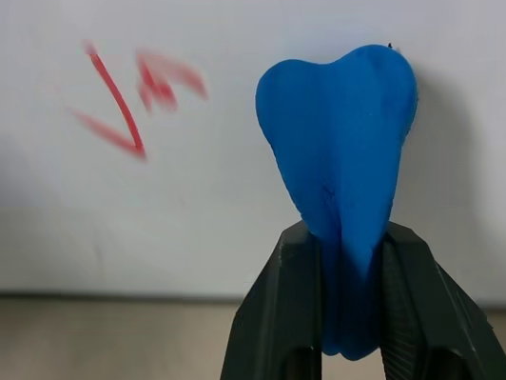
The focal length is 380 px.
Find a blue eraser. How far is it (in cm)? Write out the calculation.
Location: (335, 119)
Edge pixels: (330, 64), (379, 332)
Size in pixels = √((379 - 330)² + (332 - 64)²) = 272 px
Physical size ≈ 6.1 cm
Depth = focal length × physical size / size in pixels = 380 × 6.1 / 272 = 8.5 cm
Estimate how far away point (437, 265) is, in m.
0.07
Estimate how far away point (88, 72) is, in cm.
11.8
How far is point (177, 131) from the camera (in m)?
0.13
